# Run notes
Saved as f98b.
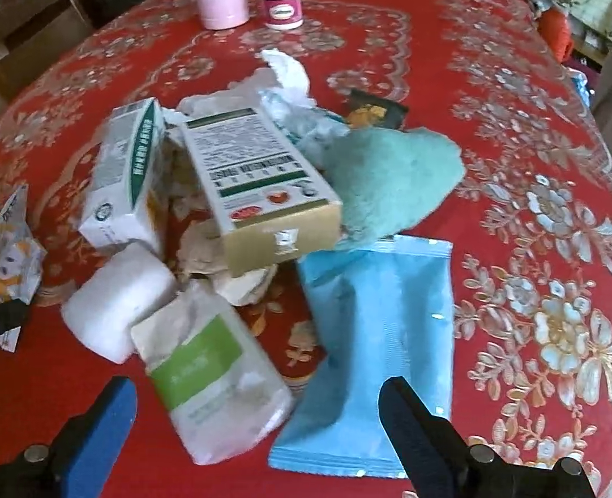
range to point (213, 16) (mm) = 381
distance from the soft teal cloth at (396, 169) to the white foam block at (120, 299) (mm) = 149
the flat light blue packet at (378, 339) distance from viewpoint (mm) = 147
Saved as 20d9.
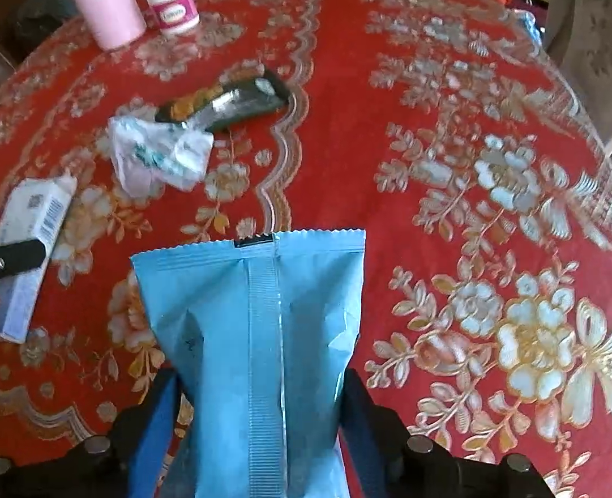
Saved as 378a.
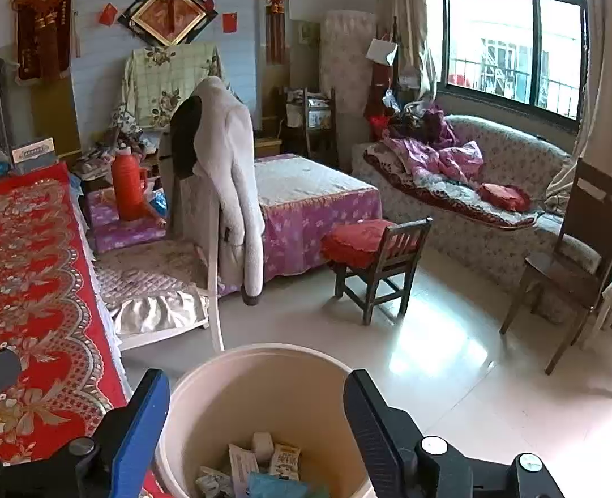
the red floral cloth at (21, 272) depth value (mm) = 489
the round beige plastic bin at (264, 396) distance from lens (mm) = 484
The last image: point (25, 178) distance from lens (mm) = 804
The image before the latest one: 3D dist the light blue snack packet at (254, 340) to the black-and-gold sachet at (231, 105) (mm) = 163
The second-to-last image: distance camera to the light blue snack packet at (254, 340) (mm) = 104
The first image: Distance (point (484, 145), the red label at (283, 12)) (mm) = 286
